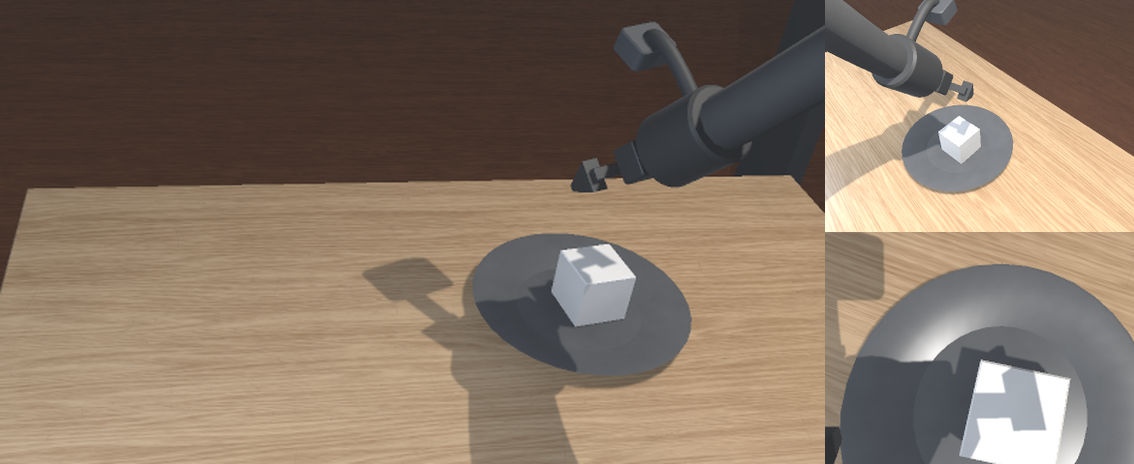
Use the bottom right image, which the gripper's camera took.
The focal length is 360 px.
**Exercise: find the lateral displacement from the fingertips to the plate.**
4.9 cm left

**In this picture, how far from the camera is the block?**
22.3 cm

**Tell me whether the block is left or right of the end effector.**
right

